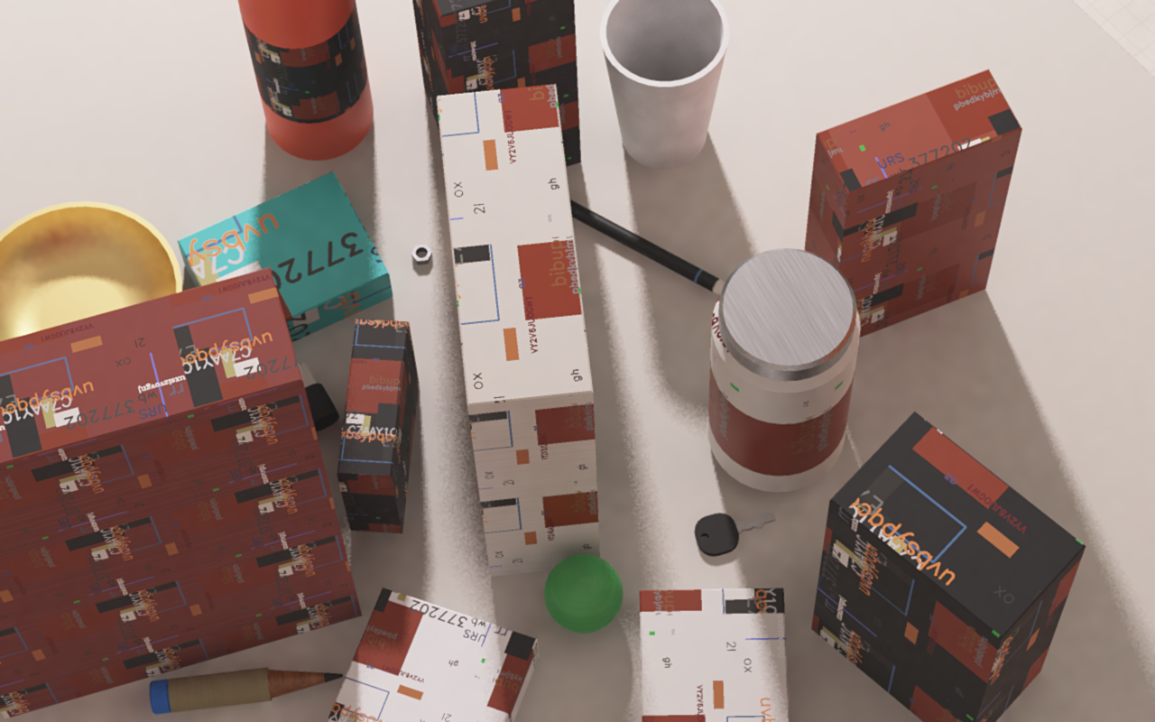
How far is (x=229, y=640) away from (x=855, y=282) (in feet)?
1.195

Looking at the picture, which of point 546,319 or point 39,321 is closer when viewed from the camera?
point 546,319

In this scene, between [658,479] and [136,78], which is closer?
[658,479]

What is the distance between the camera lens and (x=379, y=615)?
143.1cm

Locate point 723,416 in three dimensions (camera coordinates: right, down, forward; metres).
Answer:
(0.073, 0.028, 1.431)

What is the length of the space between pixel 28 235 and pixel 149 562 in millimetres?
284

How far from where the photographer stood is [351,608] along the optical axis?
4.744ft

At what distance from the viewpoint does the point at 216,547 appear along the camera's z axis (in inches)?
52.44

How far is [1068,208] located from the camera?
1.553 meters

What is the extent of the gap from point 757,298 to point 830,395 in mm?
63

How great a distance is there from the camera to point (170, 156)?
1.580 metres

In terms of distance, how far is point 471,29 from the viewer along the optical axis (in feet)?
4.661

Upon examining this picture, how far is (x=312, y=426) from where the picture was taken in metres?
1.250

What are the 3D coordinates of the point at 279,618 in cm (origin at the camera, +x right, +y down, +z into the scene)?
(-14.9, 12.8, 142.9)

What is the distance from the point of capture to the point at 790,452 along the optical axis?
1.433 m

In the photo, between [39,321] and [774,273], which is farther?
[39,321]

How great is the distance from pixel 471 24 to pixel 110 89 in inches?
10.93
